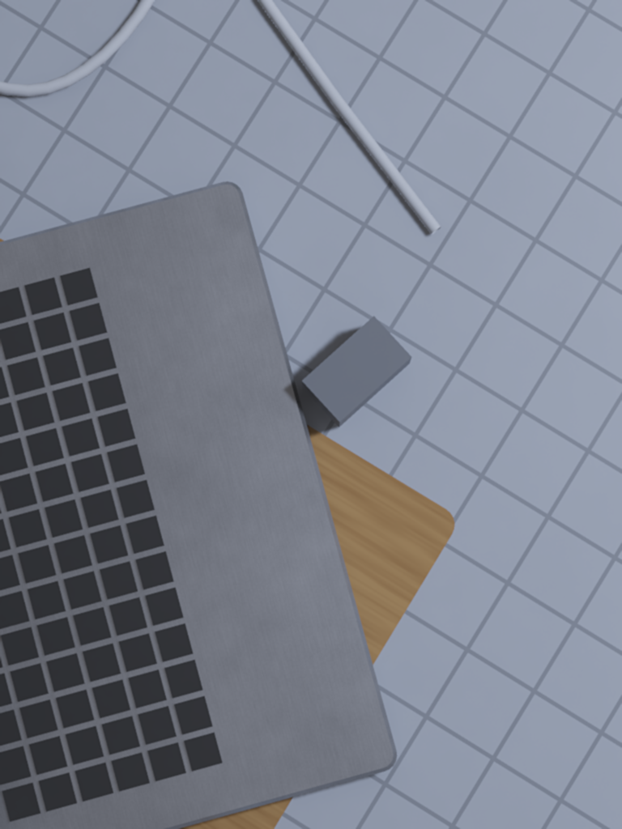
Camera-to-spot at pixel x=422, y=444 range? roughly 1.2 m
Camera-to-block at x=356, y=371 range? roughly 1.2 m
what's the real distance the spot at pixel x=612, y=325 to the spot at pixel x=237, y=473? roughly 0.2 m
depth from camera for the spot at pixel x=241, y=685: roughly 1.2 m
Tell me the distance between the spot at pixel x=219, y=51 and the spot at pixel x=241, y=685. roughly 0.3 m
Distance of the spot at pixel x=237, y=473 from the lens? roughly 1.2 m
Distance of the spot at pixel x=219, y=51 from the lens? roughly 1.2 m
